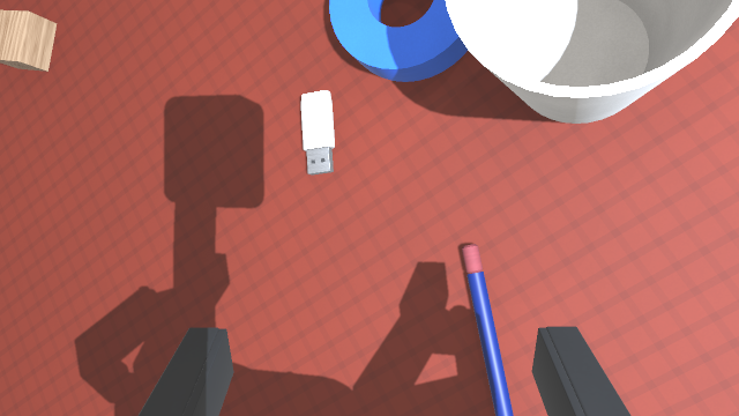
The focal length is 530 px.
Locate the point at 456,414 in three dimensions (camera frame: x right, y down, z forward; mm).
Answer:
(38, 91, 234)

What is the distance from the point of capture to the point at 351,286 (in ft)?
0.836

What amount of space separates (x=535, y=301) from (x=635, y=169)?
0.068m

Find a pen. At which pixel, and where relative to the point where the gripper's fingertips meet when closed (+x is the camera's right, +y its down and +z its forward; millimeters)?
(486,331), offset (46, 16, 91)

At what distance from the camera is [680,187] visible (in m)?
0.211

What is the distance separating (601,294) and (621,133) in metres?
0.067

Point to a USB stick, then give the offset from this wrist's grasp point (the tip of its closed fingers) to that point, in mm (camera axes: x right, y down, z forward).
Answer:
[318,131], offset (-28, -73, 124)

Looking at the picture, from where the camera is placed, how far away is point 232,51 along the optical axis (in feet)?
0.945

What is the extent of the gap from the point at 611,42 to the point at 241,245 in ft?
0.646

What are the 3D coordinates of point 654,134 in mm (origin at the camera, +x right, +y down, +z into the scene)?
(115, -30, 215)

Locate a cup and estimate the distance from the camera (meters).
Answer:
[588,47], 0.222 meters

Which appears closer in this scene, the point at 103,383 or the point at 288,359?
the point at 288,359

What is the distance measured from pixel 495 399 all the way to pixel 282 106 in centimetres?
17.3

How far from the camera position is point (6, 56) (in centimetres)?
32.1

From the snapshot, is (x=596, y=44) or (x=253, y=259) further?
(x=253, y=259)

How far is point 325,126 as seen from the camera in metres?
0.258

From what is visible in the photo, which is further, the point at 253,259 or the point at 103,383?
the point at 103,383

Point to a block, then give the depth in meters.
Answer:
(25, 39), 0.318 meters

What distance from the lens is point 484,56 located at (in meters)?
0.154

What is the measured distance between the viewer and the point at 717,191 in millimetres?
206

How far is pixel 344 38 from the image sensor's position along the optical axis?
244mm
